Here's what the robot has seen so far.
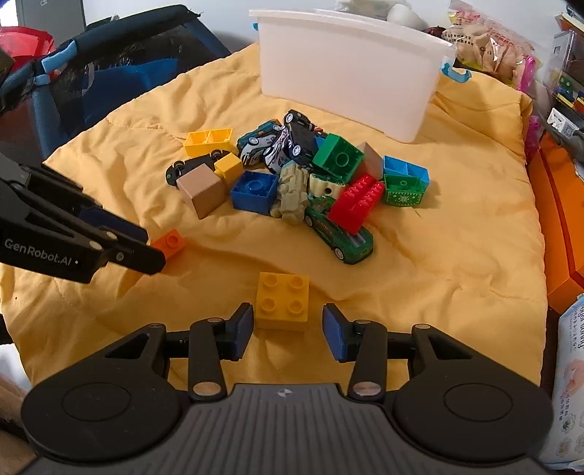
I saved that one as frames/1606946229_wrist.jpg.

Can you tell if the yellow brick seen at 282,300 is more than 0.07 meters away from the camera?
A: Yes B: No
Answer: A
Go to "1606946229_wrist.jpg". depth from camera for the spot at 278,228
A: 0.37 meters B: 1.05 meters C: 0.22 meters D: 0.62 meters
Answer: C
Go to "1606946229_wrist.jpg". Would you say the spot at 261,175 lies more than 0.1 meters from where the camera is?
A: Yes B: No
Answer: A
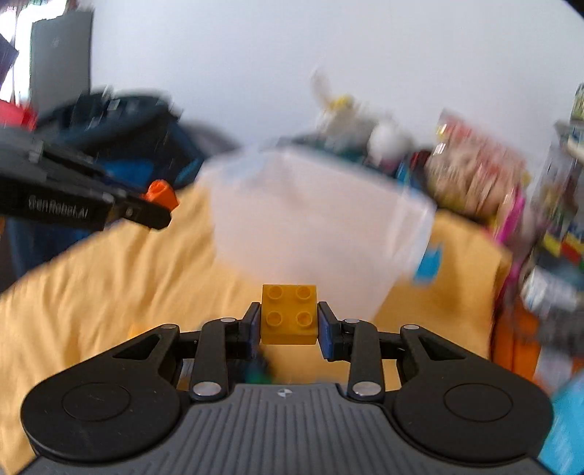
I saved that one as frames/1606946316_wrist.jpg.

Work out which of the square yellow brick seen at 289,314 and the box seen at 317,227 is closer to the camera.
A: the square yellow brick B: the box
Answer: A
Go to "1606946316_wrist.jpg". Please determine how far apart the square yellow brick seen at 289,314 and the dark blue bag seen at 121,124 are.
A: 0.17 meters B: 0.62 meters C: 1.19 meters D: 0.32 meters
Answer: B
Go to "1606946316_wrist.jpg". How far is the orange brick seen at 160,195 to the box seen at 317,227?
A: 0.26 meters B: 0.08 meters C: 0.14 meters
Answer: C
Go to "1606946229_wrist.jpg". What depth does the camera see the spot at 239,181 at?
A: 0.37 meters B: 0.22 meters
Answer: B
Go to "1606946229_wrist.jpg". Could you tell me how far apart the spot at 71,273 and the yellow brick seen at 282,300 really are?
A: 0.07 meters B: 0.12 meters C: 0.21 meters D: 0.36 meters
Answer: B
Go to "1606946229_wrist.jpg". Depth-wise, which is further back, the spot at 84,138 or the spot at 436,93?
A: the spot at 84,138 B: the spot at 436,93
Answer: B
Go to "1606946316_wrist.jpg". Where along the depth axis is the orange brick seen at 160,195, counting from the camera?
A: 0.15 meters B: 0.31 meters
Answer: A
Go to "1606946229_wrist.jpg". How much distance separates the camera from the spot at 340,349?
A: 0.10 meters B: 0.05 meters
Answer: A
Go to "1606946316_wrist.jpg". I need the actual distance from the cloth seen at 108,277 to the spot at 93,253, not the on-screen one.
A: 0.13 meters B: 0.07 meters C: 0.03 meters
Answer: B
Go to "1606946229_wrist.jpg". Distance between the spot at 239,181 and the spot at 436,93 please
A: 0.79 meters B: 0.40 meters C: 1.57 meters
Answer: B
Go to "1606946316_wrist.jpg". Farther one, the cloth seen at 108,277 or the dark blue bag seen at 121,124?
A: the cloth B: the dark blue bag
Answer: B
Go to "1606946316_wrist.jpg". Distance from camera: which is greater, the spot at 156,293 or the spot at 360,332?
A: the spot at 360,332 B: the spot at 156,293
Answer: B
